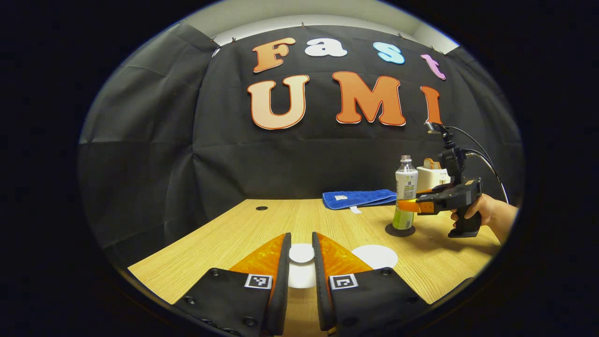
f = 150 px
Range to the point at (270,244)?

around 11.6 centimeters

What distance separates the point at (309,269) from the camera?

around 8.8 centimeters

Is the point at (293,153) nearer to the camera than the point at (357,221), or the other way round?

the point at (357,221)

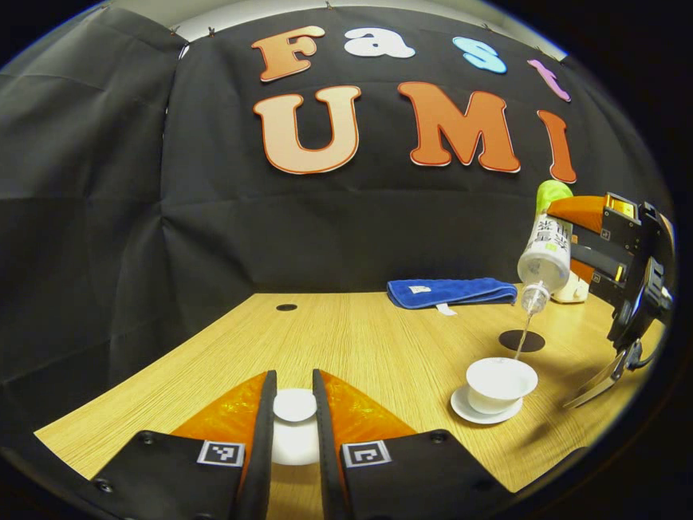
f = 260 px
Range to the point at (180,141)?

around 60.3 centimeters

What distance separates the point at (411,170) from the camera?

around 65.7 centimeters

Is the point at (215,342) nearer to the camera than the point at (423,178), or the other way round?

the point at (215,342)

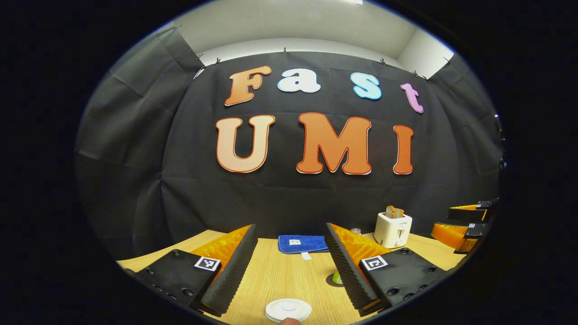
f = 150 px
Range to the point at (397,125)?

around 60.0 centimeters

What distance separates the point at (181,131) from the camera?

around 64.0 centimeters

